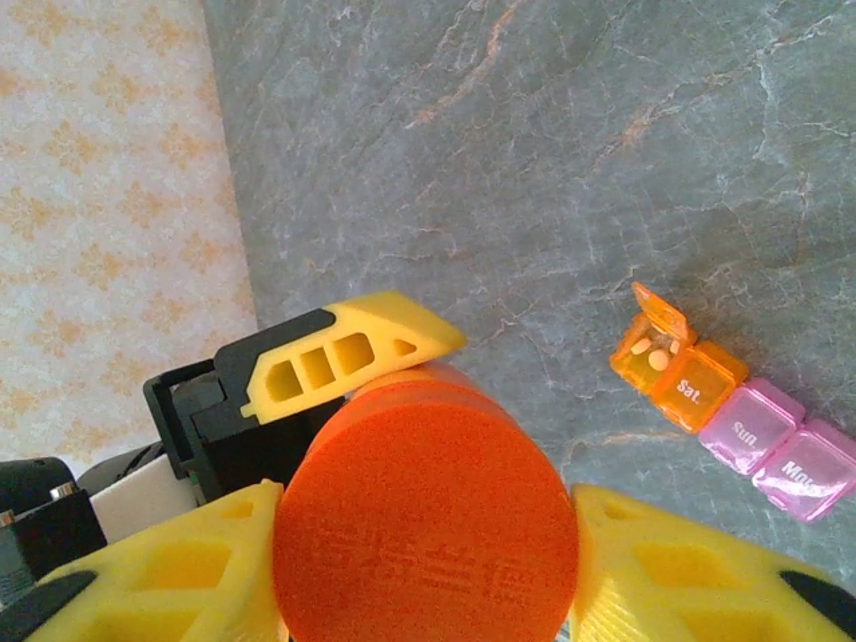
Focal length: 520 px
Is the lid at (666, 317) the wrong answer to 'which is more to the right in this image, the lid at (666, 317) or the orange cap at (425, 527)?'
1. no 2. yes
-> 1
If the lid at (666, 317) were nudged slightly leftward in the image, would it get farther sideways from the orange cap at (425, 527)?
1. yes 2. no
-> 2
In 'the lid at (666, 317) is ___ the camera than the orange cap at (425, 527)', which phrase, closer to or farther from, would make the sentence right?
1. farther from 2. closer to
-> 1
